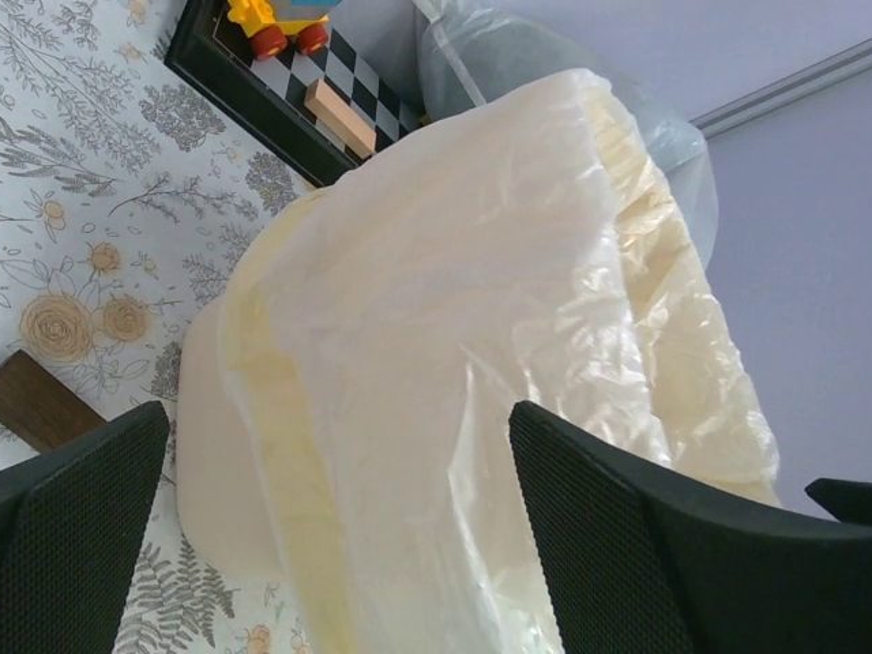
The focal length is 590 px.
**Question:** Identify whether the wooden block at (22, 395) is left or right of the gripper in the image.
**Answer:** left

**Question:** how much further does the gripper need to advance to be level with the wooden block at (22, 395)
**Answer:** roughly 7.5 centimetres

